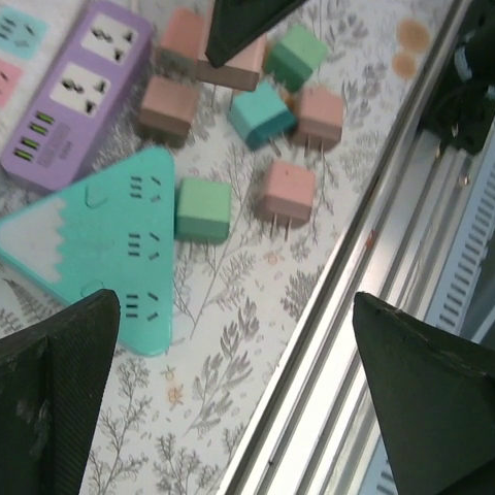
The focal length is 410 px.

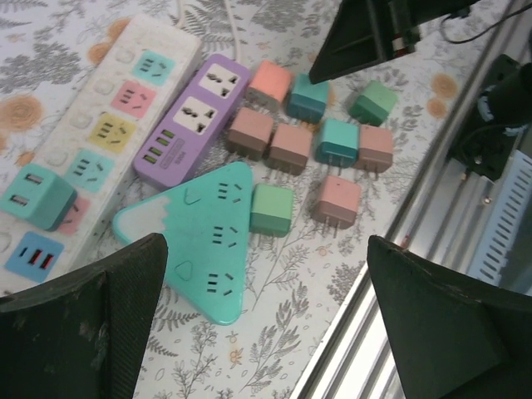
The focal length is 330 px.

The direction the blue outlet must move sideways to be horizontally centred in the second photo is right.
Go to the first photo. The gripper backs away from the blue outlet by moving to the right.
